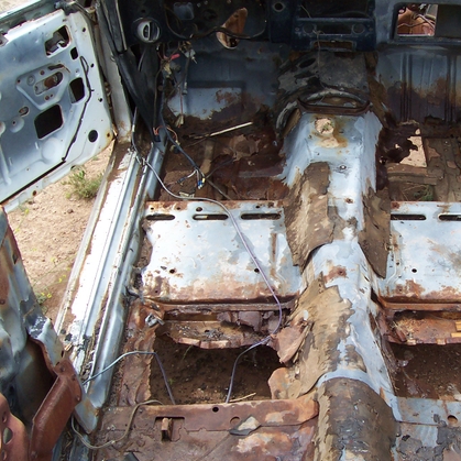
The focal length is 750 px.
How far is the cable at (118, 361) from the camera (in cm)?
192.8
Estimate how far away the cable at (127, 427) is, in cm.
177.6
